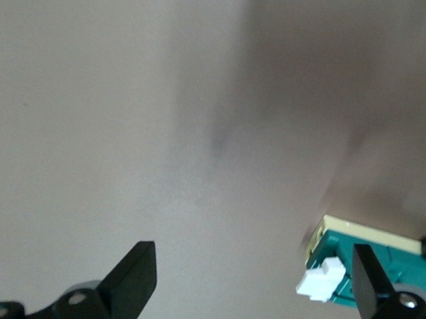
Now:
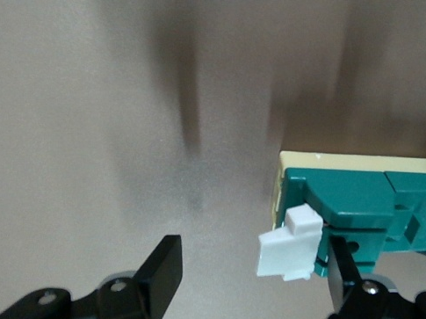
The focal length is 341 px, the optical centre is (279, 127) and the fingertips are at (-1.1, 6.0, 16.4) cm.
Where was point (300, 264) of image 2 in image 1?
[324, 292]
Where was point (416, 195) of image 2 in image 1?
[404, 266]
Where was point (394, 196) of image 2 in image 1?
[390, 264]
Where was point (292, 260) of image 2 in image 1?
[320, 289]
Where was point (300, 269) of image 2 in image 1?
[322, 295]
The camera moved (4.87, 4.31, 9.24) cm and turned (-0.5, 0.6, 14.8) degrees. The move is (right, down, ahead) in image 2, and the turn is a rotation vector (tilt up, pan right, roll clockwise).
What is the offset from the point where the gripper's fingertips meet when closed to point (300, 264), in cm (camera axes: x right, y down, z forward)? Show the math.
Match in image 1: (324, 292)
Lens distortion: small
With the camera's turn undone = (324, 292) rotated by (0.5, -0.6, -14.8) degrees = (360, 272)
Shift in x = 360 − 300 = 60 px
Pixels from centre = 360 − 279 = 81 px
Depth = (focal length × move right − pixels from centre × move ahead) ÷ shift = (341 × 4.87 − 81 × 9.24) ÷ 60 = (1660.67 − 748.44) ÷ 60 = 912.23 ÷ 60 = 15.2 cm
Right of the camera = (x − centre x) × depth ÷ focal length = (300 − 279) × 15.2 ÷ 341 = 0.9 cm
Down from the camera = (y − centre y) × depth ÷ focal length = (264 − 127) × 15.2 ÷ 341 = 6.1 cm
From the fingertips = (right, down, depth) − fingertips = (0.9, 6.1, 15.2) − (-1.1, 6.0, 16.4) = (2.0, 0.1, -1.2) cm
Would closing now pinch that exact spot? maybe
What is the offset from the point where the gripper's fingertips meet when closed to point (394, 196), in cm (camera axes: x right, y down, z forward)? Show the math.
Match in image 1: (390, 264)
Lens distortion: small
With the camera's turn undone = (390, 264) rotated by (0.5, -0.6, -14.8) degrees = (416, 228)
Shift in y = 228 − 196 = 32 px
Pixels from centre = 228 − 127 = 101 px
Depth = (focal length × move down − pixels from centre × move ahead) ÷ shift = (341 × 4.31 − 101 × 9.24) ÷ 32 = (1469.71 − 933.24) ÷ 32 = 536.47 ÷ 32 = 16.8 cm
Right of the camera = (x − centre x) × depth ÷ focal length = (394 − 279) × 16.8 ÷ 341 = 5.7 cm
Down from the camera = (y − centre y) × depth ÷ focal length = (196 − 127) × 16.8 ÷ 341 = 3.4 cm
From the fingertips = (right, down, depth) − fingertips = (5.7, 3.4, 16.8) − (-1.1, 6.0, 16.4) = (6.8, -2.6, 0.4) cm
Would closing now pinch that exact spot? no
